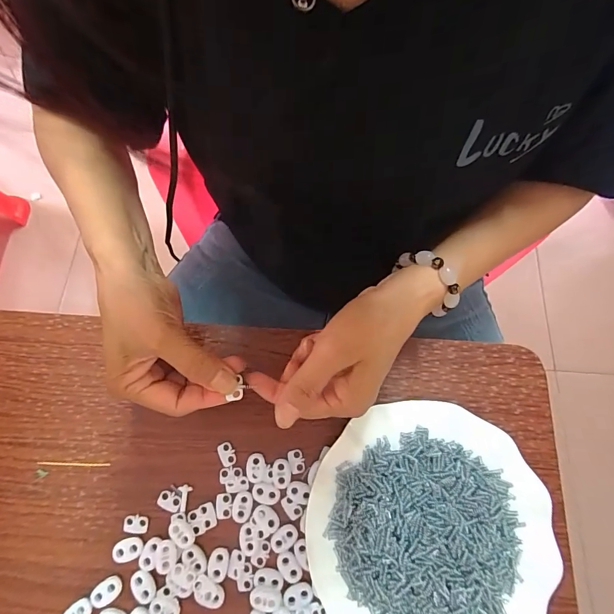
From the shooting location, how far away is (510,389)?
341 mm

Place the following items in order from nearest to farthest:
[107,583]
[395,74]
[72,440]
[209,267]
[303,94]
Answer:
[107,583] → [72,440] → [395,74] → [303,94] → [209,267]

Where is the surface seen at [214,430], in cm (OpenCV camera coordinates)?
(-7.9, 10.7, 31.8)

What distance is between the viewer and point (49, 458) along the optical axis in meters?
0.31

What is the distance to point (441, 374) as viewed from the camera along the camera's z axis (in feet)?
1.13

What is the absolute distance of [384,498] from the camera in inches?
11.15

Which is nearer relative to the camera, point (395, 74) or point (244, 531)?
point (244, 531)

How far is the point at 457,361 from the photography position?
1.136 ft

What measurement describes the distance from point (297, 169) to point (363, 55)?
0.405 feet

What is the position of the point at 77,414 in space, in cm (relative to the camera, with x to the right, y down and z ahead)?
(-20.1, 9.4, 32.3)

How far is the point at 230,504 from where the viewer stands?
0.983 ft

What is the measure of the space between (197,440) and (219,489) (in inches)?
1.74

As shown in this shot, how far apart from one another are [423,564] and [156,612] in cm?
20.0

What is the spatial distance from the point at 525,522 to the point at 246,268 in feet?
1.27

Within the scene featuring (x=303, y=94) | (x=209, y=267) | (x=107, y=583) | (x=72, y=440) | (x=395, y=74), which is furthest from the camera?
(x=209, y=267)

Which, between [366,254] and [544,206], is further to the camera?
[366,254]

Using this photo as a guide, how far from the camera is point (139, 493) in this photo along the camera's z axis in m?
0.30

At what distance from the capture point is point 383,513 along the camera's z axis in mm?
279

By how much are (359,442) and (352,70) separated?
1.143 ft

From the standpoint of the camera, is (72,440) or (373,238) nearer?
(72,440)

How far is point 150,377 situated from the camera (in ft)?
0.84

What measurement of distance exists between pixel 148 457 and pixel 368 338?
216mm

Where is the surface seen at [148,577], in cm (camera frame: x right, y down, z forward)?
(-12.1, 20.7, 28.1)
